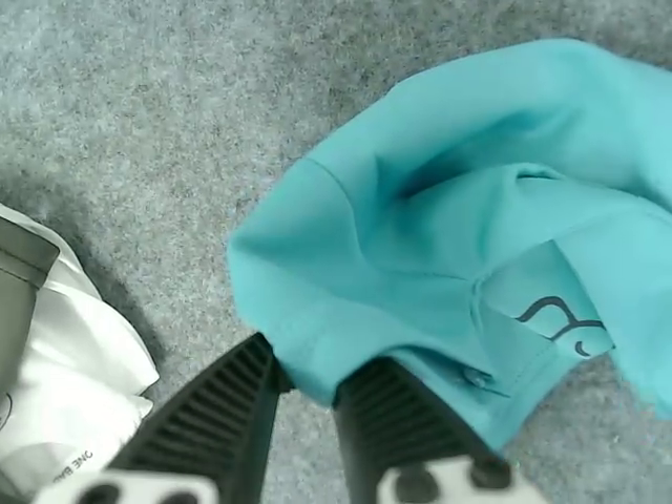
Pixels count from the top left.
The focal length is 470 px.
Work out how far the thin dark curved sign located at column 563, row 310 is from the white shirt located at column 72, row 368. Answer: 20.2 centimetres
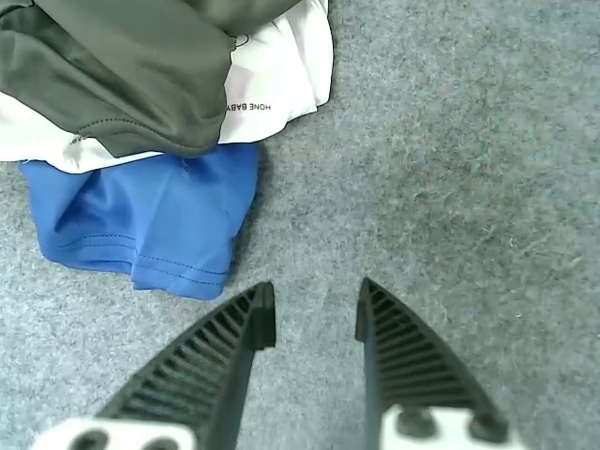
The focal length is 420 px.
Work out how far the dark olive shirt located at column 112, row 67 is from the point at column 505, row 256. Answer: 24.2 centimetres
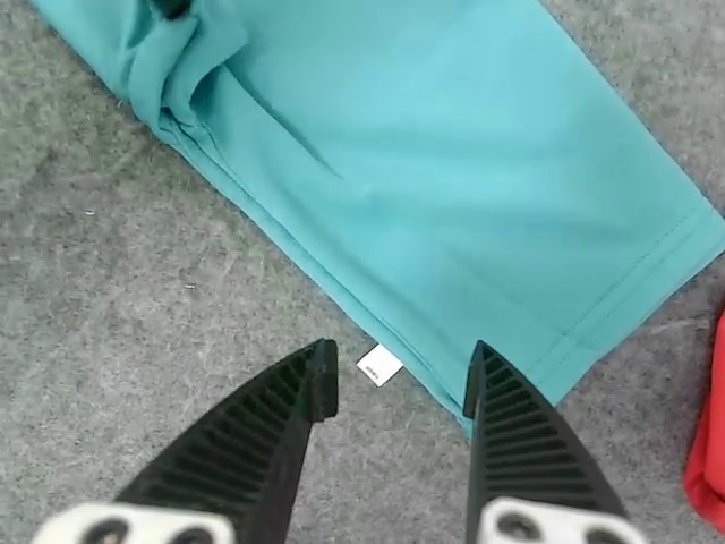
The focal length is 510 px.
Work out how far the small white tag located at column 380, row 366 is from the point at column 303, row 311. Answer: 4.1 centimetres
